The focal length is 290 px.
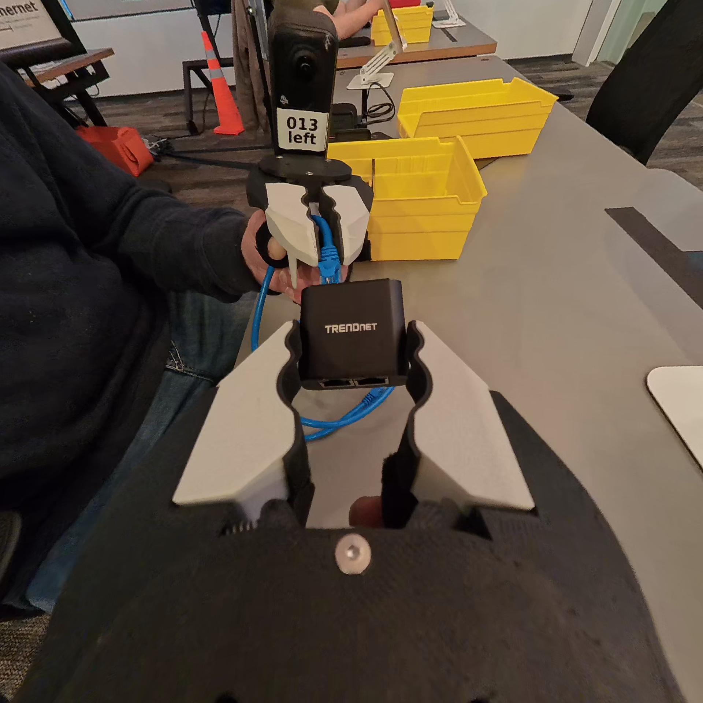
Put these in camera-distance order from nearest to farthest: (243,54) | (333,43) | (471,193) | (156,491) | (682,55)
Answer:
1. (156,491)
2. (333,43)
3. (471,193)
4. (682,55)
5. (243,54)

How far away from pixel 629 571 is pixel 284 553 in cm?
6.0

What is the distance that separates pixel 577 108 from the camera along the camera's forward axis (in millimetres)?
2750

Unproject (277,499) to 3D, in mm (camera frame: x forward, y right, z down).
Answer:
(61, -15, 31)

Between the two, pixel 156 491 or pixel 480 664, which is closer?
pixel 480 664

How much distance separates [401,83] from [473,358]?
1340mm

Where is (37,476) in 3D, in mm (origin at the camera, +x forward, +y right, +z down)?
(263, -280, 111)

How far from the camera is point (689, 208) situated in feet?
1.619

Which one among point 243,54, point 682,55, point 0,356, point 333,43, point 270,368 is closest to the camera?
point 270,368

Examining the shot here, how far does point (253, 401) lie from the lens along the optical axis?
86mm

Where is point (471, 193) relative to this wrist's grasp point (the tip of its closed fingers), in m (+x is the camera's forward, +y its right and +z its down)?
(0.255, 0.165, -0.204)

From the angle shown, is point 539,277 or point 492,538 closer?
point 492,538

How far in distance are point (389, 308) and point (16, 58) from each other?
842 mm

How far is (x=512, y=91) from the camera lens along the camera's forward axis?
73.4 centimetres

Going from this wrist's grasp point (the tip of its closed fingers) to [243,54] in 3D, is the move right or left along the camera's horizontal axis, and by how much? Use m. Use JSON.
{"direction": "left", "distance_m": 0.698}

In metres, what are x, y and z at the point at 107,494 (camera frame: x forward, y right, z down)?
(0.300, -0.248, 0.145)

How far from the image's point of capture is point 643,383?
0.309 m

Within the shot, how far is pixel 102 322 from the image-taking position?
316 mm

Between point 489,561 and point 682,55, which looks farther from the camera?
point 682,55

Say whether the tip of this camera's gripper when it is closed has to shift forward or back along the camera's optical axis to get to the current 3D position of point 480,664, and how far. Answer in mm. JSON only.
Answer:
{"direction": "back", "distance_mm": 114}

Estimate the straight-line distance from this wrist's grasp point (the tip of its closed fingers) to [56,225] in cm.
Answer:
33.1

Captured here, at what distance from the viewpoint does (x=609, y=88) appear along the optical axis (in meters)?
1.016

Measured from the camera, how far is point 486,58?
1303mm

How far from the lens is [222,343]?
0.435 m

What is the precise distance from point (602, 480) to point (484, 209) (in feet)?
1.547

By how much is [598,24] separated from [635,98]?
4.311 metres

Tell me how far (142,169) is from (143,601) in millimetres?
3475
